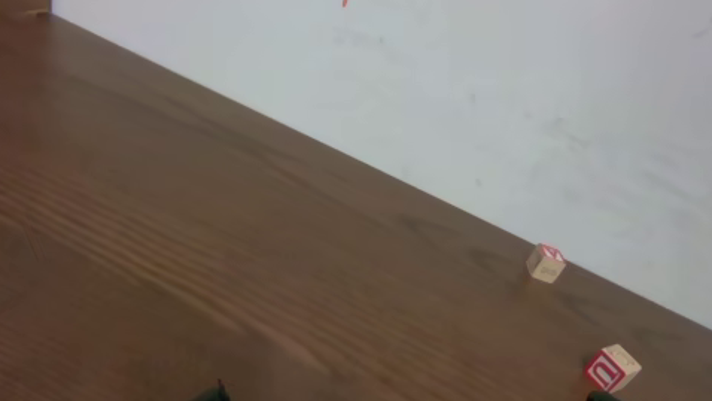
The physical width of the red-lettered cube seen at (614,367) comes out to 0.038m.
